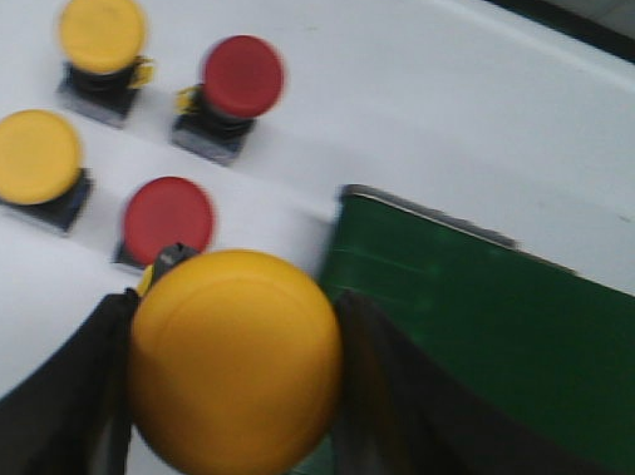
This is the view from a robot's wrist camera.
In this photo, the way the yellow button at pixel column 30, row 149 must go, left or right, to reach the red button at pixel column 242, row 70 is right.
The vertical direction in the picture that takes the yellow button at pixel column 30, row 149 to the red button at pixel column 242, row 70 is up.
